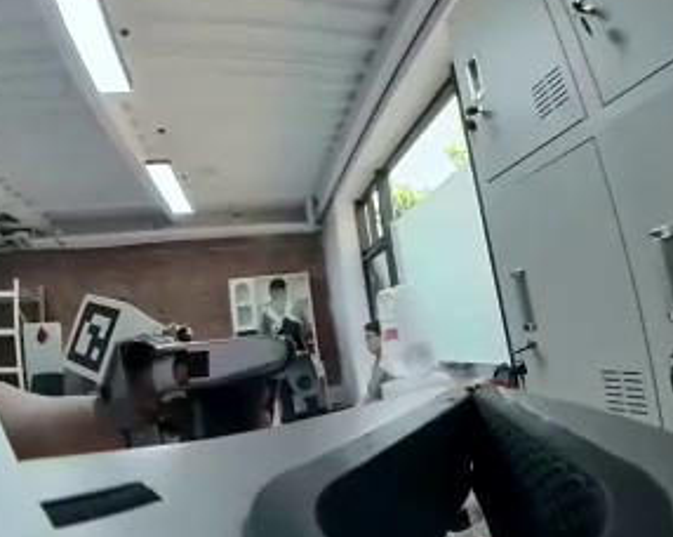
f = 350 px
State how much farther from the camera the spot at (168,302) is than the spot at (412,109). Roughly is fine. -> The spot at (168,302) is 2.6 m farther back.
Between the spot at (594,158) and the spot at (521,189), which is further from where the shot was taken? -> the spot at (521,189)
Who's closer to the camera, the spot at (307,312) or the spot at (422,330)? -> It looks like the spot at (422,330) is nearer.
